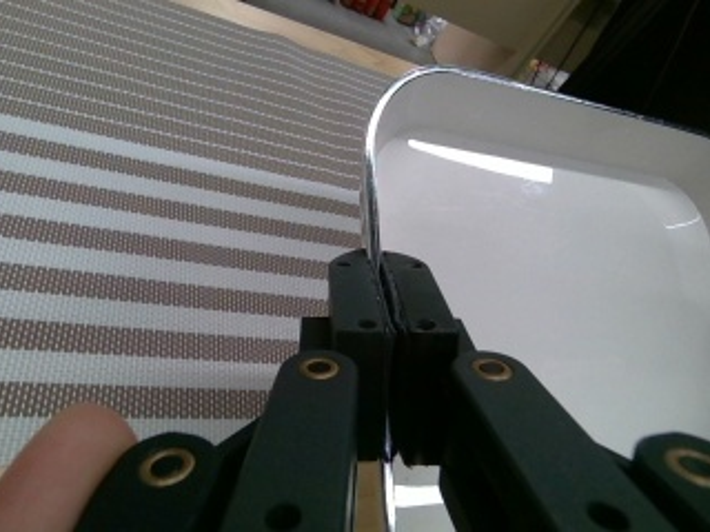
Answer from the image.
Q: Between the spot at pixel (586,335) and the spot at pixel (207,269), how far is it (inches)?
A: 5.9 in
Q: how far away is the spot at pixel (207,269) from the camera in this shot
Answer in inches.
A: 8.1 in
Q: What is the true 3D distance from the spot at pixel (123,111) to the spot at pixel (14,428) (inches)?
A: 6.4 in
Q: please estimate depth for the spot at pixel (586,335)
Answer in inches.
A: 6.6 in
Q: Which one's further back, the spot at pixel (400,96) or the spot at pixel (123,111)?
A: the spot at pixel (123,111)
Q: depth of the spot at pixel (309,340)
Answer in inches.
A: 3.4 in
